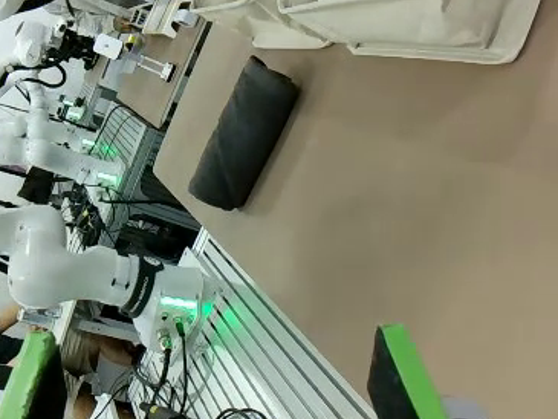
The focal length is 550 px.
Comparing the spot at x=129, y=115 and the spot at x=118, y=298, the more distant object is the spot at x=129, y=115.
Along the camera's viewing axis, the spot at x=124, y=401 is 49.3 in out.
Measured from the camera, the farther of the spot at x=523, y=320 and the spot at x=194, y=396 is the spot at x=194, y=396.
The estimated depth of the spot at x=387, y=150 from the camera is 22.5 in.
